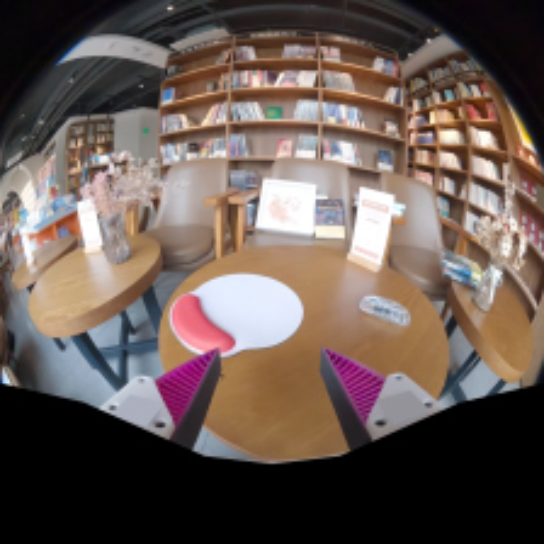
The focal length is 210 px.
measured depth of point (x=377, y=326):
0.366 meters
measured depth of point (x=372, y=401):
0.078 meters
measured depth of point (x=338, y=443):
0.180 meters
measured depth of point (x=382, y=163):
1.753 meters
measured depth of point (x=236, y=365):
0.291 meters
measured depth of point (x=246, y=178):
1.970 meters
